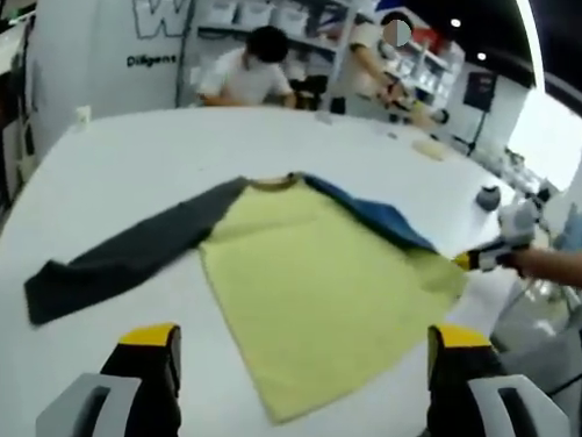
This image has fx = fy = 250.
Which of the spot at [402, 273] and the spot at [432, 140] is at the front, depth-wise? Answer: The spot at [402, 273].
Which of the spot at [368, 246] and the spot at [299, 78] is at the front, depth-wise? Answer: The spot at [368, 246].
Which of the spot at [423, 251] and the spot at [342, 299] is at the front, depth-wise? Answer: The spot at [342, 299].
